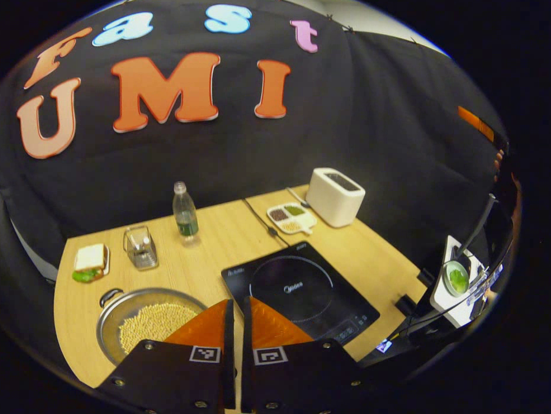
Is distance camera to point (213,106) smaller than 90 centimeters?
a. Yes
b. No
a. Yes
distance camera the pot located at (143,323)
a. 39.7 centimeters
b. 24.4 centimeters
b. 24.4 centimeters
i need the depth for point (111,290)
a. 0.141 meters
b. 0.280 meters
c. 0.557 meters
b. 0.280 meters
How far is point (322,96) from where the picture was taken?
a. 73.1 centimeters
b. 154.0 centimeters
a. 73.1 centimeters
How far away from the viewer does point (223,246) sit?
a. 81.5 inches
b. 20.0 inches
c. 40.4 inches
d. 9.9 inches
b. 20.0 inches
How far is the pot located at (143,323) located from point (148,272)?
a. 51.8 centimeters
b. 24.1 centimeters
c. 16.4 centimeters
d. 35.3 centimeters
c. 16.4 centimeters
